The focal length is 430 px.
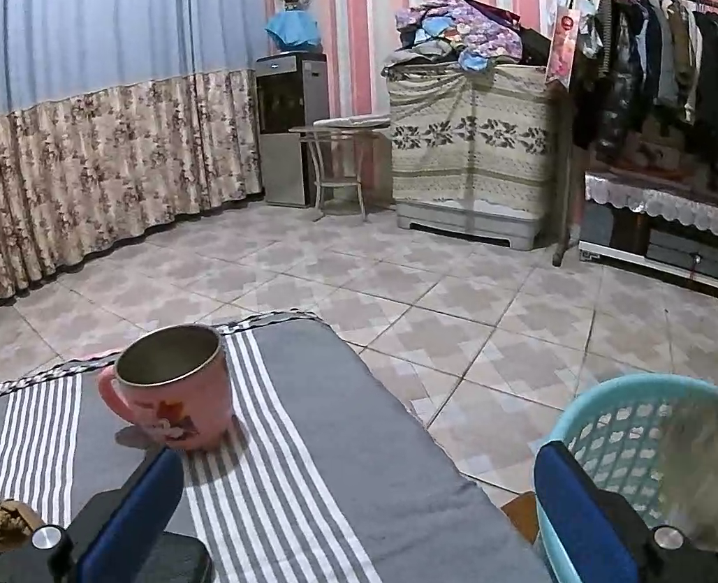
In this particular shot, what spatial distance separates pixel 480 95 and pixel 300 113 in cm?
123.7

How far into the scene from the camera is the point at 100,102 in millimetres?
1922

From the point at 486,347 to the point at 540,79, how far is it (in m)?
1.198

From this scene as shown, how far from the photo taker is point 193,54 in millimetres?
2277

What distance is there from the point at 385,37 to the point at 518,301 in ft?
6.019

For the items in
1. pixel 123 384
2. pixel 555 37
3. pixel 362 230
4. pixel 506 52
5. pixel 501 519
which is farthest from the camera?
pixel 362 230

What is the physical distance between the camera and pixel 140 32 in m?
1.952

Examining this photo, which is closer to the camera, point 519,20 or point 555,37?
point 555,37

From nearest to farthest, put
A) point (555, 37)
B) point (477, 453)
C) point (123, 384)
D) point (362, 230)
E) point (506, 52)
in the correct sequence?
1. point (123, 384)
2. point (477, 453)
3. point (555, 37)
4. point (506, 52)
5. point (362, 230)

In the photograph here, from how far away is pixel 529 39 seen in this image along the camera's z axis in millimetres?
1715

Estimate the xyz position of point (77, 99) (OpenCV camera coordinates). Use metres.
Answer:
(-1.499, -1.074, 1.799)

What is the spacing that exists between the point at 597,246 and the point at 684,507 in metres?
1.742

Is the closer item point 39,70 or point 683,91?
point 683,91

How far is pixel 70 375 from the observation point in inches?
13.61

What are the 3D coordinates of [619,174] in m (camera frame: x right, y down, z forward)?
(1.190, -0.560, 1.679)

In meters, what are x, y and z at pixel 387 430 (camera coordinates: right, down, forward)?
(0.020, 0.097, 0.291)

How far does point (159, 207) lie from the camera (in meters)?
2.441

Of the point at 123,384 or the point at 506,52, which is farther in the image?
the point at 506,52

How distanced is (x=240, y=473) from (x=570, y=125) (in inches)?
81.43

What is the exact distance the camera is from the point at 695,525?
26.6 centimetres

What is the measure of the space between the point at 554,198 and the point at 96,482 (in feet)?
7.070

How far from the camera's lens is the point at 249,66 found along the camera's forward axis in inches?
103.55

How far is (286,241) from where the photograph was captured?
2.148 meters
